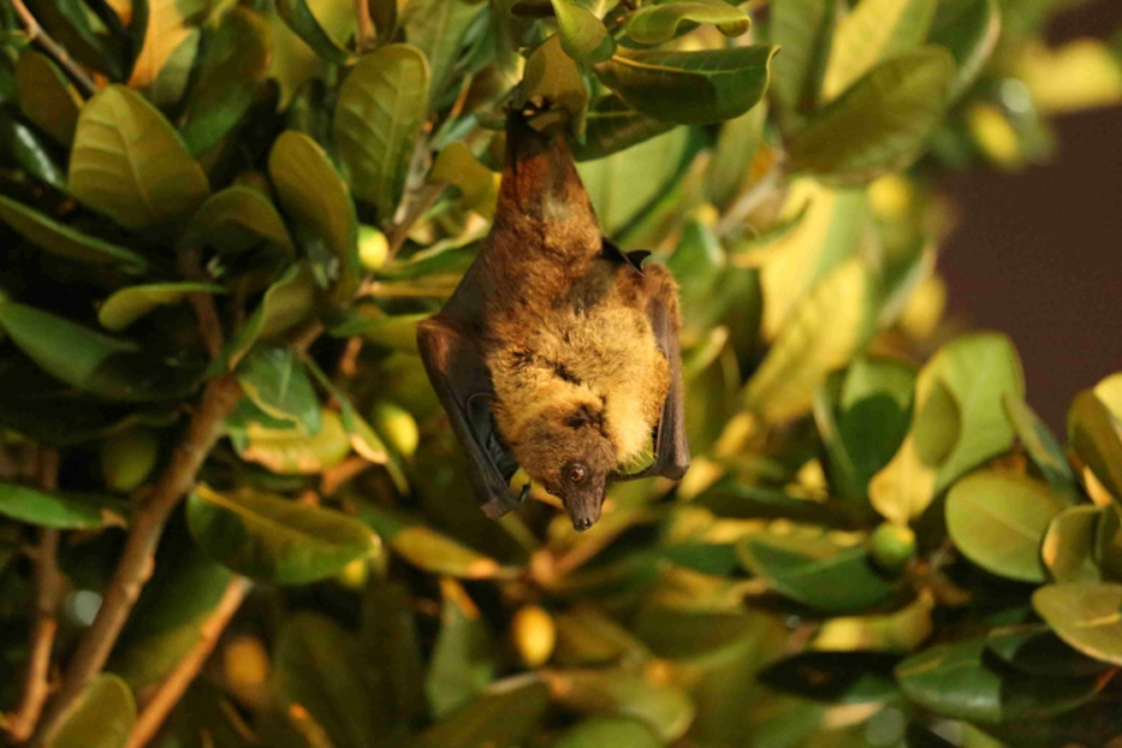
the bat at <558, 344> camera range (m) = 0.658
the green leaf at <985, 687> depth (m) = 0.781
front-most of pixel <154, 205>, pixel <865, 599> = pixel <154, 205>
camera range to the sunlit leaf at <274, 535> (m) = 0.749
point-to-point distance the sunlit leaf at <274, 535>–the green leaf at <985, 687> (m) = 0.363
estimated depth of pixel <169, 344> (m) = 0.766
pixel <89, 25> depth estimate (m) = 0.723
